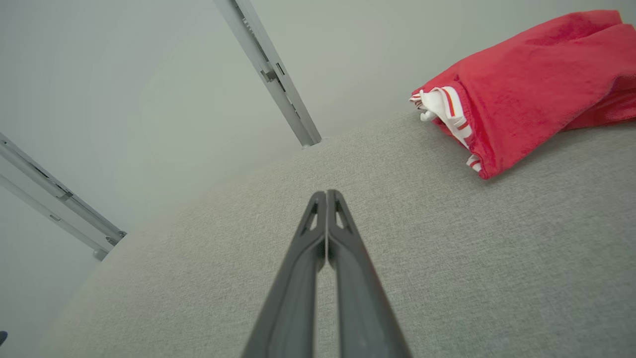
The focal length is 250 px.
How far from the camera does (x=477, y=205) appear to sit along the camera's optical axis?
0.717 ft

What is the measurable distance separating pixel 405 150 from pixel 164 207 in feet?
3.424

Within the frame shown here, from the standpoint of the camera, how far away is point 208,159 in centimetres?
88.3

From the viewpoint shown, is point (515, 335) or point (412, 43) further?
point (412, 43)

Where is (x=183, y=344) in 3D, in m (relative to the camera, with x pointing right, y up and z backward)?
(-0.143, -0.177, -0.254)

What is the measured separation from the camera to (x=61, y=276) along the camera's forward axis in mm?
1029

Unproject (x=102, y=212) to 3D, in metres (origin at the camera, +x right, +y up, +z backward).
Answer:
(-0.955, -0.152, -1.060)

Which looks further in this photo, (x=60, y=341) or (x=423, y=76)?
(x=423, y=76)

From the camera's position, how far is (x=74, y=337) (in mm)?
363

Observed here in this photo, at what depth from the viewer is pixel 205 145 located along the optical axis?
0.852 meters

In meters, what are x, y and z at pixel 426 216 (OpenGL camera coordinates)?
(0.102, -0.036, -0.234)

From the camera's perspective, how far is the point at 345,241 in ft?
0.253

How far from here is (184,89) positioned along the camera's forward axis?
29.13 inches

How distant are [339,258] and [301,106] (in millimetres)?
719

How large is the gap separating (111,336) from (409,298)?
39.7cm

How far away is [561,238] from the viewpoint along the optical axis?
0.557 feet

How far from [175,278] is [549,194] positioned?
1.435ft

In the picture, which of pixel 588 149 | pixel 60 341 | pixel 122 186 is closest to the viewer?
pixel 588 149

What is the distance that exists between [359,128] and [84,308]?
59.8 centimetres

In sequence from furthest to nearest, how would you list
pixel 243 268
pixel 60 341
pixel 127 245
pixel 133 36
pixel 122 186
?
pixel 122 186
pixel 133 36
pixel 127 245
pixel 60 341
pixel 243 268

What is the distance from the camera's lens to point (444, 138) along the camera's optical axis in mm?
307

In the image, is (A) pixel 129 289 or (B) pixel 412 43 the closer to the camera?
(A) pixel 129 289

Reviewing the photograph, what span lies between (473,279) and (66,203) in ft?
4.787
